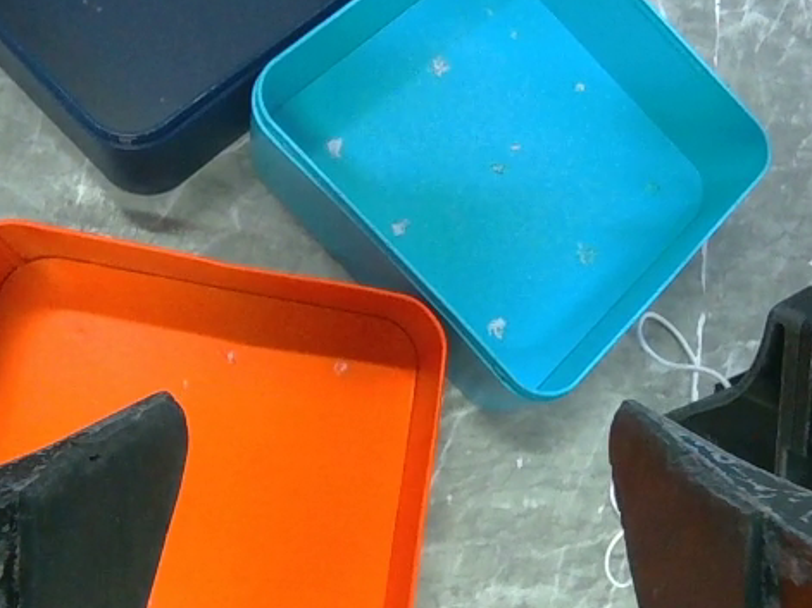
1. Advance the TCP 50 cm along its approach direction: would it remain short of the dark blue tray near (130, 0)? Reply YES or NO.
NO.
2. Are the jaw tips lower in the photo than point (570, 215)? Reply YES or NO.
YES.
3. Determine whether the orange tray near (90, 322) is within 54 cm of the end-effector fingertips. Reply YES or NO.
YES.
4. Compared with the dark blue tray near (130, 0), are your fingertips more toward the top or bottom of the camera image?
Bottom.
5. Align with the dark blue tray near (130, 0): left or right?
Left.
